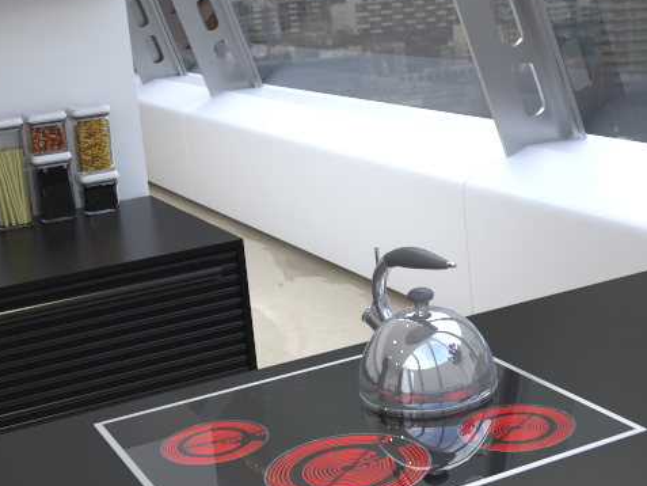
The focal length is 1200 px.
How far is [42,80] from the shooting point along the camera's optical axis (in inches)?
142

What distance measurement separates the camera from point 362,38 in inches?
241

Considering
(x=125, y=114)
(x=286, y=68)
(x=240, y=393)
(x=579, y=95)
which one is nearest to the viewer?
(x=240, y=393)

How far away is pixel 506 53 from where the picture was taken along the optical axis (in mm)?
4603

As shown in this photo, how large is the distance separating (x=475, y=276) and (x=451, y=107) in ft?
3.96

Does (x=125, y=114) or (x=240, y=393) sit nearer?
(x=240, y=393)

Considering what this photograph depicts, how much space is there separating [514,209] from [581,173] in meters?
0.27

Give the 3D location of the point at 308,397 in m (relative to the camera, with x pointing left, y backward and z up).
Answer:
(0.02, -1.95, -0.24)

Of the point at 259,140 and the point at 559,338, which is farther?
the point at 259,140

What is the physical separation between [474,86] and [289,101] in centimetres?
185

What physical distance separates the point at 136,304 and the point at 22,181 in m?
0.70

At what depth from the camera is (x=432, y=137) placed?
5.29 metres

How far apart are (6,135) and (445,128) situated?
7.94 feet

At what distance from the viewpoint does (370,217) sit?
546 cm

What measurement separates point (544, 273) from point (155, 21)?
560 cm

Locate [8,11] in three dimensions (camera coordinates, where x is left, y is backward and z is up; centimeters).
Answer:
(92, -354, 68)

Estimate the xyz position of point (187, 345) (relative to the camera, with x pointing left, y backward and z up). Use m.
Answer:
(0.34, -3.09, -0.26)

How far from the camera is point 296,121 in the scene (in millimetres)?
6442

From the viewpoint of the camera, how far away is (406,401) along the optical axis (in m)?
1.83

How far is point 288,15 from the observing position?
6.85 m

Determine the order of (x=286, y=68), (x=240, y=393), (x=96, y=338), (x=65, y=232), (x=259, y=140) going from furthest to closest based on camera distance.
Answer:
(x=286, y=68)
(x=259, y=140)
(x=65, y=232)
(x=96, y=338)
(x=240, y=393)

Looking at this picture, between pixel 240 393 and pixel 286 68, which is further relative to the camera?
pixel 286 68

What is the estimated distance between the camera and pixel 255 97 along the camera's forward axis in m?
7.34
